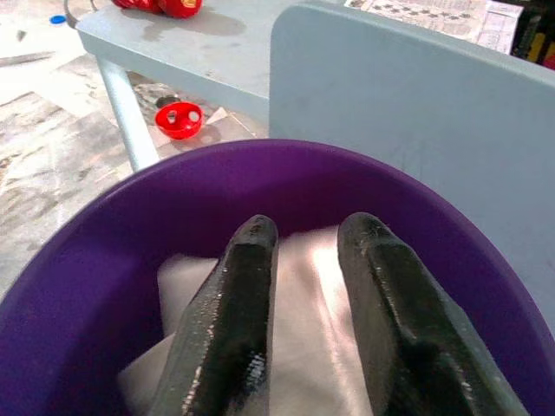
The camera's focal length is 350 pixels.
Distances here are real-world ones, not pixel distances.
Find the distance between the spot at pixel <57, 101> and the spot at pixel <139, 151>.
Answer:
66.8 centimeters
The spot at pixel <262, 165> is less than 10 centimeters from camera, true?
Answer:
nope
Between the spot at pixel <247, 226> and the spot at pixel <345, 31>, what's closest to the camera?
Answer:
the spot at pixel <247, 226>
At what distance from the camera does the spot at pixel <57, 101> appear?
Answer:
131.8 centimeters
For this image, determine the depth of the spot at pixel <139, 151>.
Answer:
90.9 centimeters
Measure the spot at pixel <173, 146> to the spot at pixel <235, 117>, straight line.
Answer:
24.3 centimeters
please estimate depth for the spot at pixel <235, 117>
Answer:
123.9 centimeters
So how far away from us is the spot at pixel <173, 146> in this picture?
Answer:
114.8 centimeters
